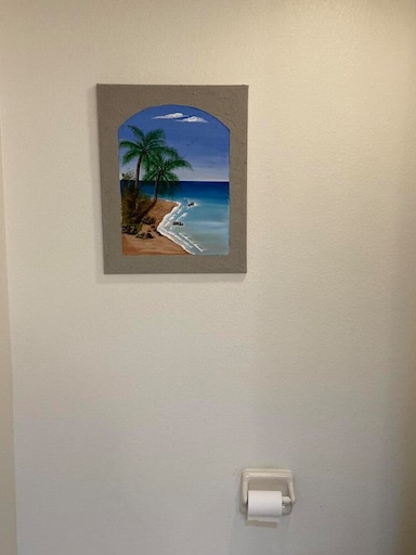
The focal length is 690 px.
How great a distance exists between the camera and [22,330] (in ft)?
6.73

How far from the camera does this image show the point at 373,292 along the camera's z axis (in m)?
2.07

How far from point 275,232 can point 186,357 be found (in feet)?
1.50

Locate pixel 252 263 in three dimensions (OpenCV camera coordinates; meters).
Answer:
(0.13, -0.04, 2.04)

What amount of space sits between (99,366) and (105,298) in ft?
0.69

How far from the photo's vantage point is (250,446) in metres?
2.11

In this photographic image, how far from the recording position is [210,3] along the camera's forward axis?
1956 millimetres

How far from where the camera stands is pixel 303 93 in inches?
78.5

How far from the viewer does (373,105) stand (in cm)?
200

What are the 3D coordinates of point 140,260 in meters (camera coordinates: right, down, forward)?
(-0.20, -0.05, 2.02)

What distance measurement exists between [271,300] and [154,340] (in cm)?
37

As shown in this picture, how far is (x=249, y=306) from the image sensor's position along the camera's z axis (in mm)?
2059

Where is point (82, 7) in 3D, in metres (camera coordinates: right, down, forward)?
(-0.34, -0.73, 1.95)

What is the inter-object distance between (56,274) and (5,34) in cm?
67

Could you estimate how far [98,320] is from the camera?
6.73 ft

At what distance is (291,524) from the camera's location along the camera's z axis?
2133 mm

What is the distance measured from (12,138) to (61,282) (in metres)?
0.43

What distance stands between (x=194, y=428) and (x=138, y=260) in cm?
54
